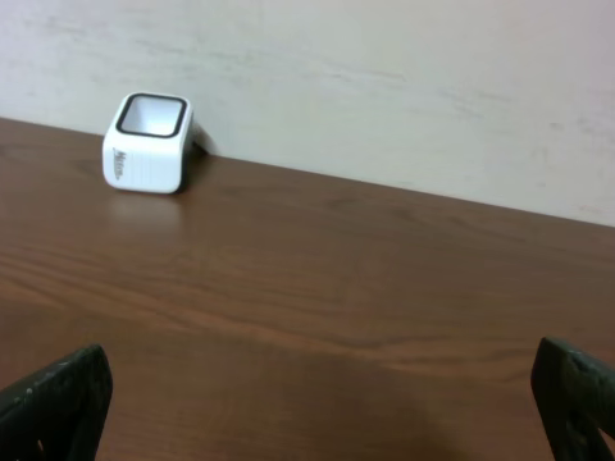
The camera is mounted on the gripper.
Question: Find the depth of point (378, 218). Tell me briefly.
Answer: Around 51.4 centimeters.

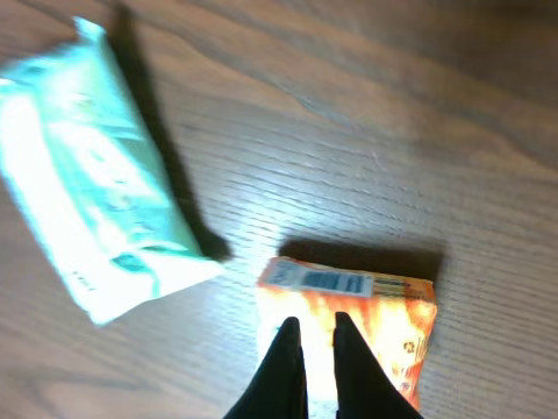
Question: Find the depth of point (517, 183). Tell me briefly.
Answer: Around 13.9 centimeters.

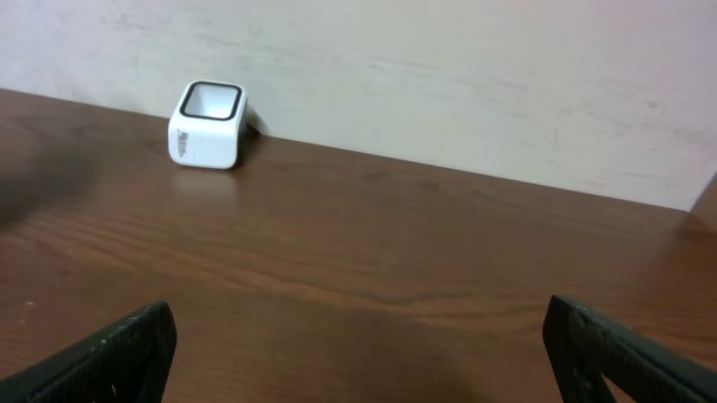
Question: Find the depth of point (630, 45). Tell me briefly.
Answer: Around 50.3 centimeters.

